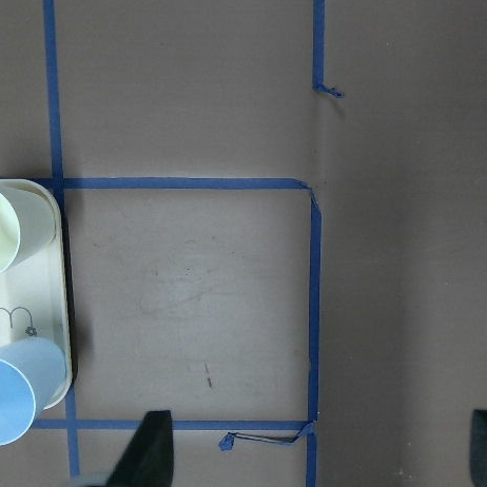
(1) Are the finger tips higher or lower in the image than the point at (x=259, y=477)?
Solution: higher
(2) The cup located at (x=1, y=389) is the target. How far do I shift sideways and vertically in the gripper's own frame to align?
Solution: 0.280 metres to the left; 0.109 metres down
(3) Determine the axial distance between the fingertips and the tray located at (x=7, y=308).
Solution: 0.306 metres
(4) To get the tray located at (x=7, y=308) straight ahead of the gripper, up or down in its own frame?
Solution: down
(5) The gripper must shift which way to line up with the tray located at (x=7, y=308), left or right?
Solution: left
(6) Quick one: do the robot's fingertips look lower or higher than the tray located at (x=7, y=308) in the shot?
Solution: lower
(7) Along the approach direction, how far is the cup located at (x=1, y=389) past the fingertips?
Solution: 0.278 metres
